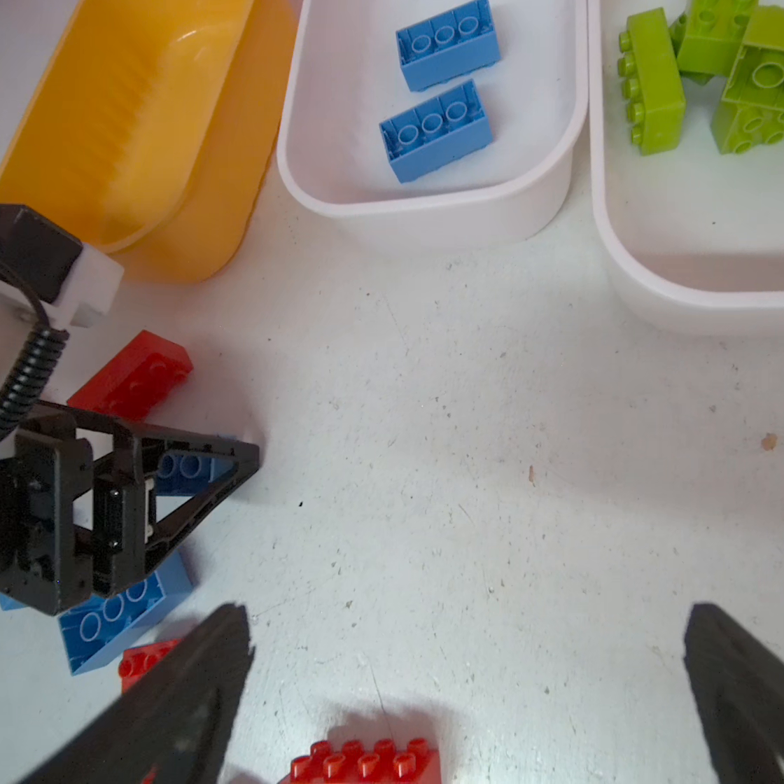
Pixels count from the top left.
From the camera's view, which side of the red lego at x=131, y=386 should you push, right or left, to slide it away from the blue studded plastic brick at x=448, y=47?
right
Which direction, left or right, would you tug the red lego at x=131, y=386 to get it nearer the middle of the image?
right
